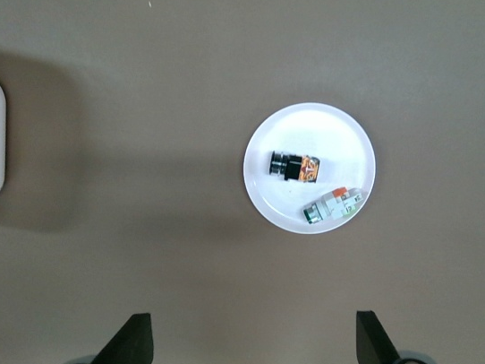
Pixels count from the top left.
the plate at pixel column 317, row 130 above/below tool axis (wrist cam) (inches; positive means down) = -4.3
end effector to the plate at pixel column 317, row 130 axial (inches) = 13.2
side offset the plate at pixel column 317, row 130 (inches; use signs: + is right) = 2.8
